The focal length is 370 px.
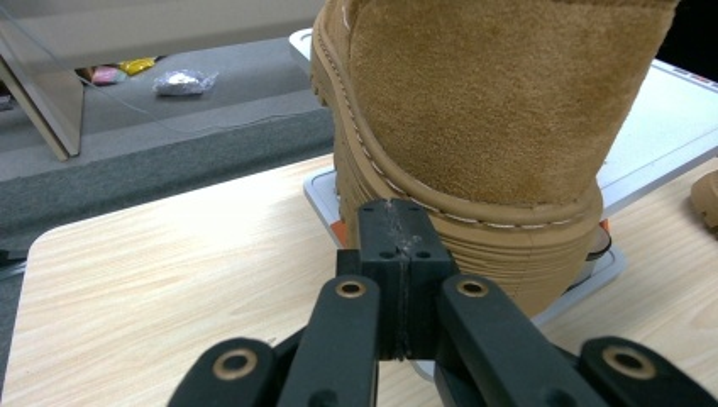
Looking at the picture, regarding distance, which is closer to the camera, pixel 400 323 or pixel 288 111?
pixel 400 323

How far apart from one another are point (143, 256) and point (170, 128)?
4.878ft

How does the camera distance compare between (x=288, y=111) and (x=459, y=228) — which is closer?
(x=459, y=228)

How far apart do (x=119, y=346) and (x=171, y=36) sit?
140.3cm

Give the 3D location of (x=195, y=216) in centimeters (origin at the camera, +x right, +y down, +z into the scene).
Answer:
(-17.3, 1.4, 39.4)

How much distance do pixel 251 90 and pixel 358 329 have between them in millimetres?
1989

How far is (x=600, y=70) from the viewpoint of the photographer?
0.416 ft

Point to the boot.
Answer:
(474, 109)

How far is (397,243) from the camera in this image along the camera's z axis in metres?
0.087

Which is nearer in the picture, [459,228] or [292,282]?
[459,228]

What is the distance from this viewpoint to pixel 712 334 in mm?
308

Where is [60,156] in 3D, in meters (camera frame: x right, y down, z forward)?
(-1.201, -0.187, 1.474)

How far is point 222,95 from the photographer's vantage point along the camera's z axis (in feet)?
6.067

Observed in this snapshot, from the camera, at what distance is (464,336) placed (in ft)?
0.204

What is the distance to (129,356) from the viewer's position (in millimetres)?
290

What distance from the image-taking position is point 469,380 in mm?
68

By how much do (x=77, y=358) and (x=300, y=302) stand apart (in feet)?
0.589

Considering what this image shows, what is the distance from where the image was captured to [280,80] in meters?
1.962
